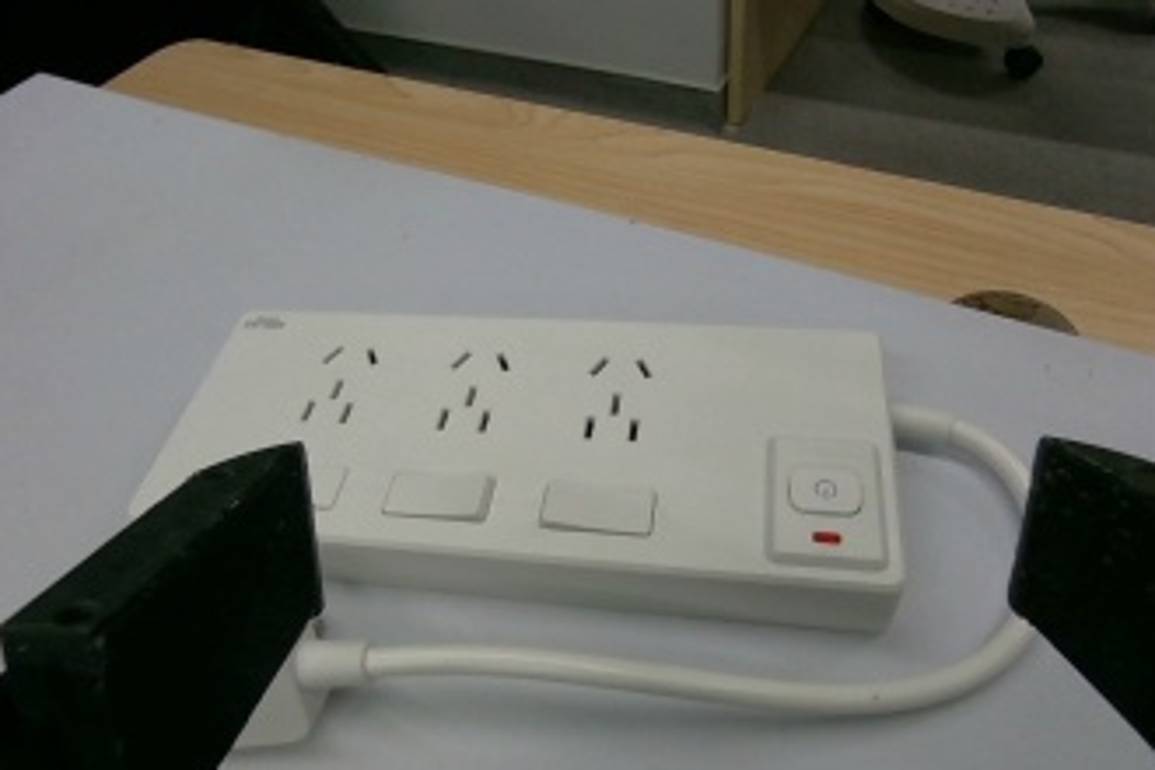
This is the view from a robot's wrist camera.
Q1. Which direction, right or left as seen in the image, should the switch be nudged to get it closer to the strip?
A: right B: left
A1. B: left

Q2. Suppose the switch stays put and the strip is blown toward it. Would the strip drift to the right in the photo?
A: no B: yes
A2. B: yes

